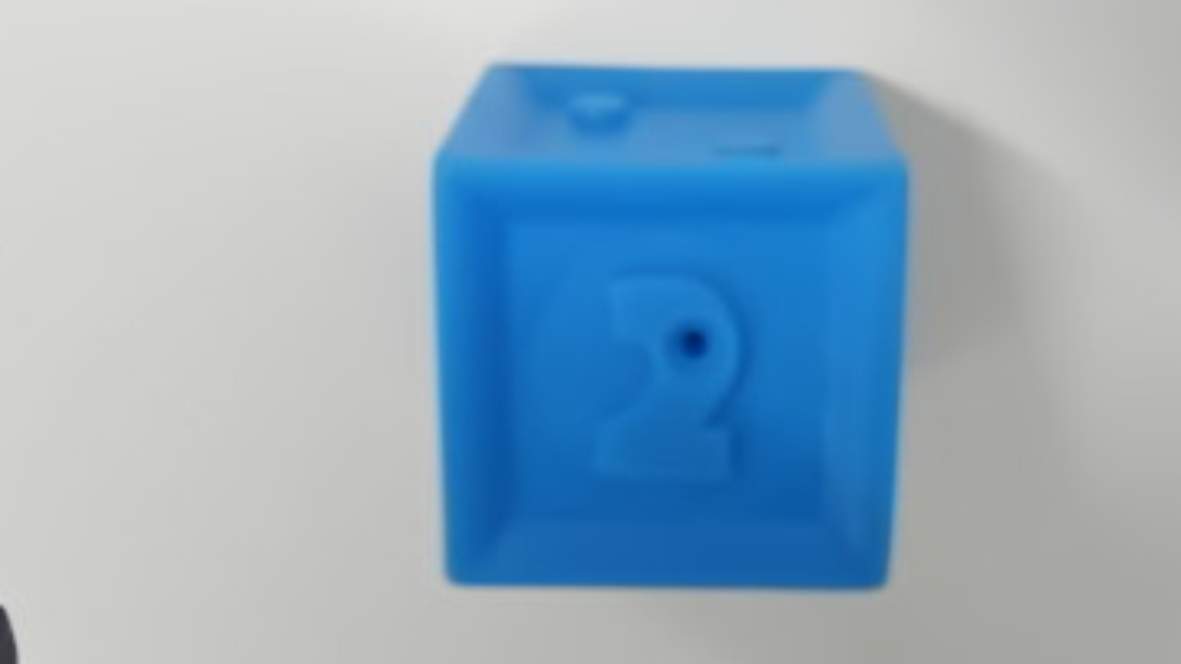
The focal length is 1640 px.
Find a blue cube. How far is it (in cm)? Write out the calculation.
Position in the image: (668, 249)
Edge pixels: (442, 324), (904, 329)
Apparent size = √((904 - 442)² + (329 - 324)²) = 462 px
True size ≈ 5.4 cm
Depth = focal length · true size / apparent size = 1640 · 5.4 / 462 = 19.2 cm
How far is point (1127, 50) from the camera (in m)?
0.232
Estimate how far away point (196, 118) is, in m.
0.234
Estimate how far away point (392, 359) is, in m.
0.244
